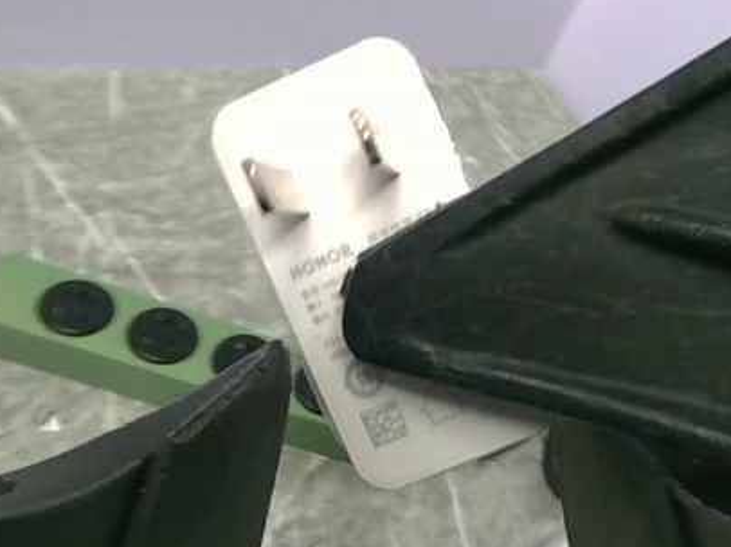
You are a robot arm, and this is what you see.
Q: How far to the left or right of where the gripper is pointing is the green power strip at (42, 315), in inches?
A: 7.8 in to the left
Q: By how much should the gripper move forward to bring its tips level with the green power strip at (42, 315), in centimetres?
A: 12.6 cm
